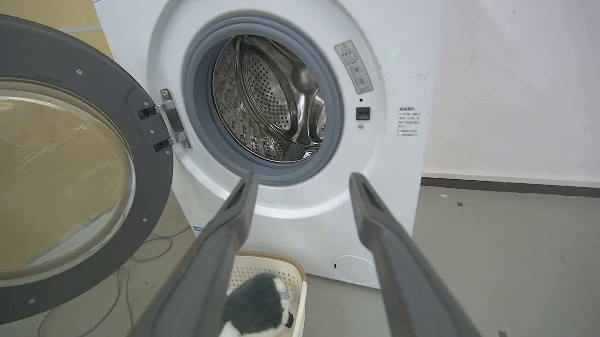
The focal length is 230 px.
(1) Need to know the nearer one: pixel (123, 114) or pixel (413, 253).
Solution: Between pixel (123, 114) and pixel (413, 253), the one that comes first in depth is pixel (413, 253).
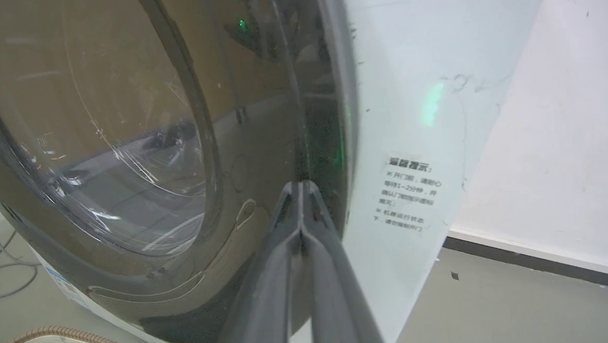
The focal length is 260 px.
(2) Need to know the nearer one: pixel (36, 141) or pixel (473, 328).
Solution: Between pixel (36, 141) and pixel (473, 328), the one that comes first in depth is pixel (36, 141).
